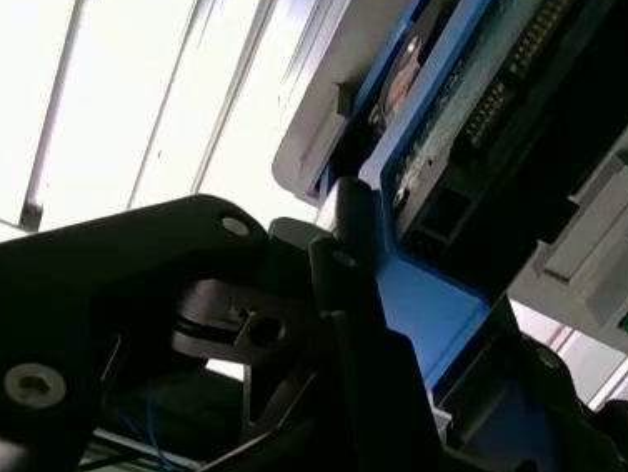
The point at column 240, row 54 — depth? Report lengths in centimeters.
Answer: approximately 25.5 centimeters
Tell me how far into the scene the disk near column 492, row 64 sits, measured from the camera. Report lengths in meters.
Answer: approximately 0.112 meters
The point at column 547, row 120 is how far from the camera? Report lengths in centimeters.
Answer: approximately 10.4 centimeters
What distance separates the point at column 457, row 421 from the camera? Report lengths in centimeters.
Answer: approximately 12.1 centimeters
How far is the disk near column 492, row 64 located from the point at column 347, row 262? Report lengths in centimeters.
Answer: approximately 4.1 centimeters
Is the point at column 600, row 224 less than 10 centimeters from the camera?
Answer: no
